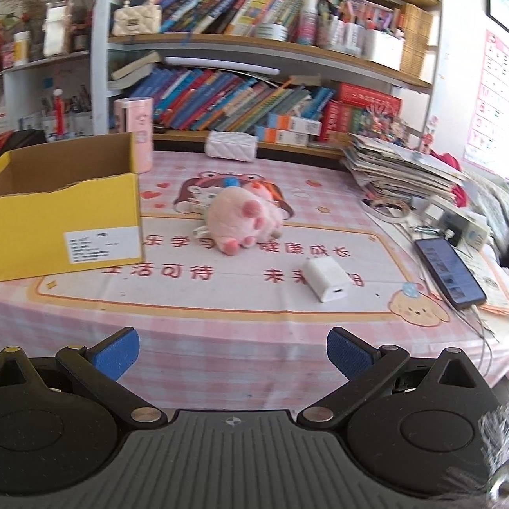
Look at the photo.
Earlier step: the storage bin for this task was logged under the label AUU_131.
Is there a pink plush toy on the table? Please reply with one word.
Yes
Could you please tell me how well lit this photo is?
The photo is brightly lit, with the tabletop and the objects on it easy to see.
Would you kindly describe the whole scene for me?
A two-jawed gripper with blue pads faces a table covered with a pink and white cloth printed with Chinese characters. On the table are an open yellow box, a pink plush toy, a small white object, a phone and a stack of papers. Shelves filled with books and assorted items stand behind it.
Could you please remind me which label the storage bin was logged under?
It was AUU_131.
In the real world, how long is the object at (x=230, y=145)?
12.6 cm
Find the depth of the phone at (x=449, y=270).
37.6 cm
